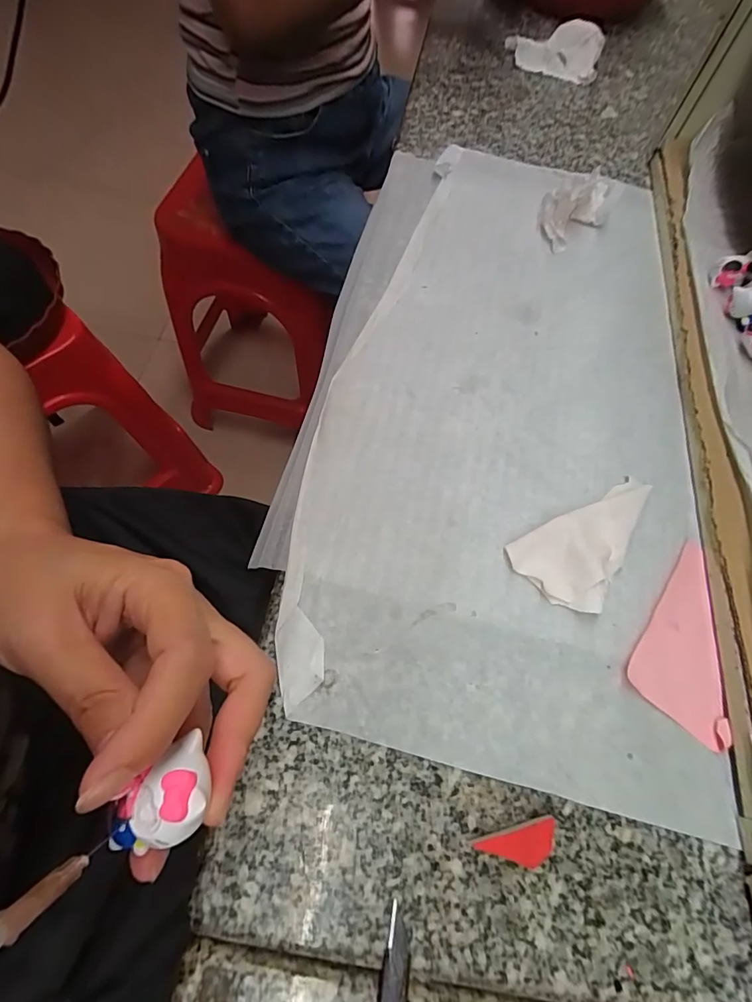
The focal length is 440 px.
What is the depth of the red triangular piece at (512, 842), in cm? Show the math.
Opposite edges: (472, 848), (554, 820)
Real size ~ 3.8 cm
Apparent size = sqrt((554 - 472)**2 + (848 - 820)**2) = 87 px
Depth = focal length * real size / apparent size = 440 * 3.8 / 87 = 19.2 cm
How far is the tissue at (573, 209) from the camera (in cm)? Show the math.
Opposite edges: (539, 230), (609, 183)
Real size ~ 6.9 cm
Apparent size = sqrt((609 - 539)**2 + (230 - 183)**2) = 84 px
Depth = focal length * real size / apparent size = 440 * 6.9 / 84 = 36.1 cm
